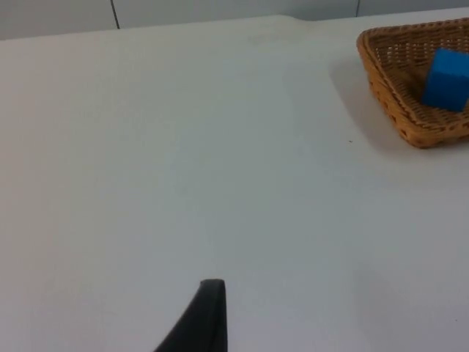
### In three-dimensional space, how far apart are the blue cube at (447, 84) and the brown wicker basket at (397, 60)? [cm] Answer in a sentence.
Measured point to point, the blue cube at (447, 84) and the brown wicker basket at (397, 60) are 9.7 centimeters apart.

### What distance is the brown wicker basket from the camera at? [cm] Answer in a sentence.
The distance from the camera to the brown wicker basket is 61.7 centimeters.

